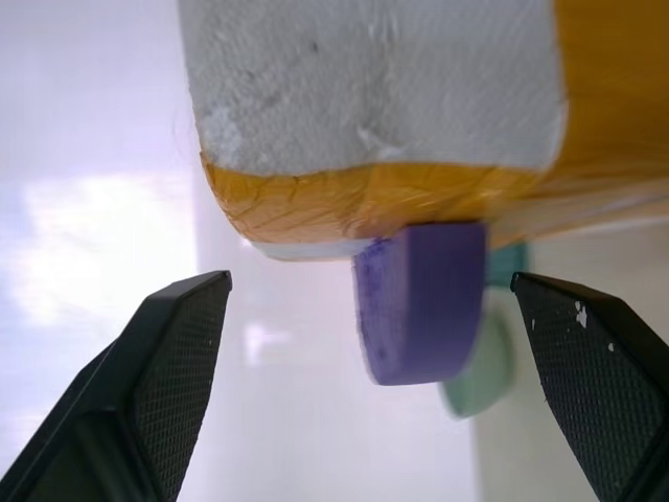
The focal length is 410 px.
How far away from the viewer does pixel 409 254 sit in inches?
3.28

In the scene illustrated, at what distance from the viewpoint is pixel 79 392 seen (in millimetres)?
61

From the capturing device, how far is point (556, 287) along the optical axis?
0.087 meters

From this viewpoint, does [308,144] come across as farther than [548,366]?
No

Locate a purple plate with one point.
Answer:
[420,303]

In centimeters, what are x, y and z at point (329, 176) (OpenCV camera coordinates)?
(-0.1, -1.2, 6.6)

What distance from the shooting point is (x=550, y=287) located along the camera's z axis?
0.089m

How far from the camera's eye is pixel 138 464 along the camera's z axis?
0.198 ft

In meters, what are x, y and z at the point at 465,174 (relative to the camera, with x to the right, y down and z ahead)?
(0.021, -0.013, 0.067)

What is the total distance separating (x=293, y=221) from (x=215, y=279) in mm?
22

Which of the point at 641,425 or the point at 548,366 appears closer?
the point at 641,425

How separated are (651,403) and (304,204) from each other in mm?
63

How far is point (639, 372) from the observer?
6.3 centimetres

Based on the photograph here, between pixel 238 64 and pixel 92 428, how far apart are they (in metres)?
0.057

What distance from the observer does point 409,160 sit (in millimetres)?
63

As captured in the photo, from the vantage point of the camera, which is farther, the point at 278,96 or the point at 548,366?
the point at 548,366

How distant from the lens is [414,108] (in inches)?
2.45
